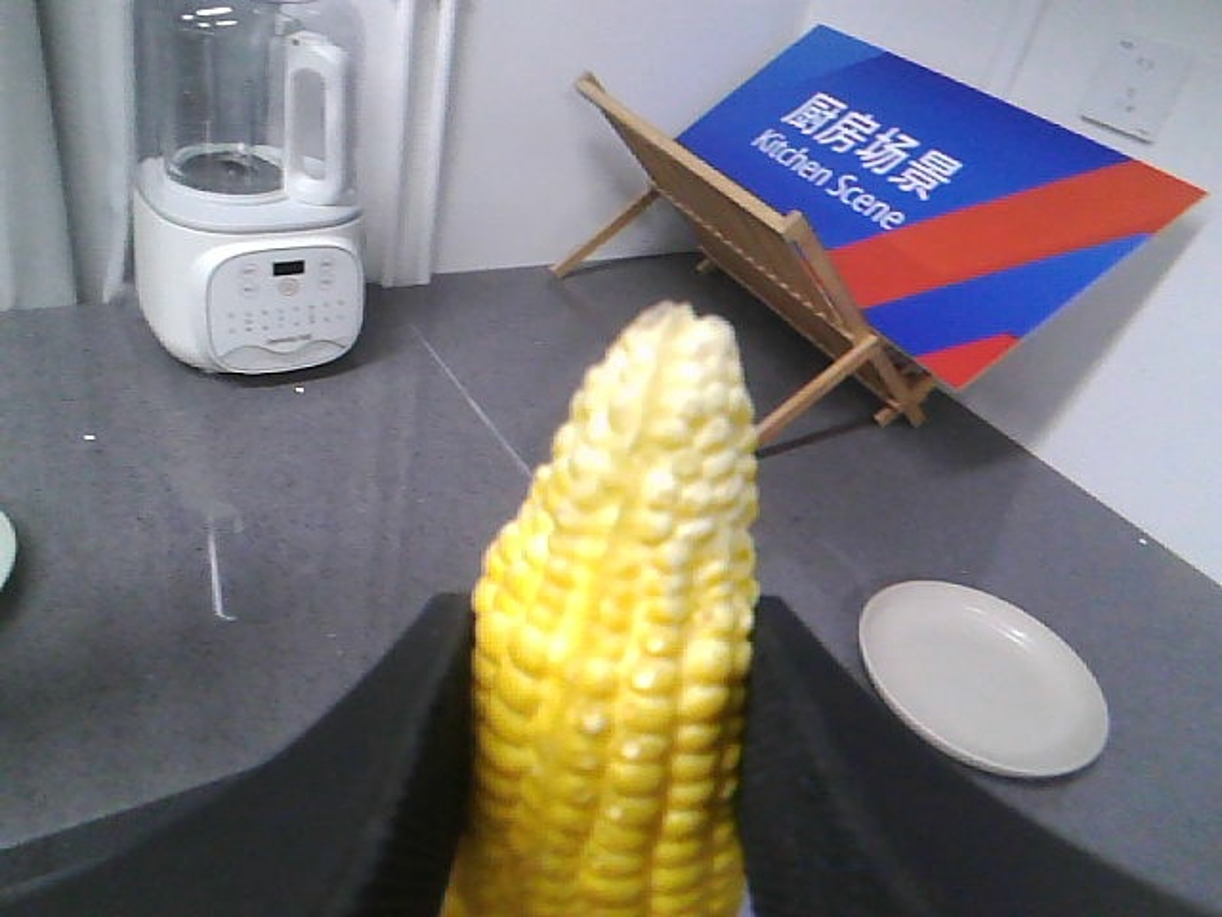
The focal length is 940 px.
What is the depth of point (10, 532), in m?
0.692
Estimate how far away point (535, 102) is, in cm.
115.7
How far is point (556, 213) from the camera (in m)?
1.261
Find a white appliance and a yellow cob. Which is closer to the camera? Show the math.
White appliance: at (249, 214), depth: about 86.8 cm
Yellow cob: at (617, 591), depth: about 10.5 cm
Depths: 10.5 < 86.8
Closer to the camera: yellow cob
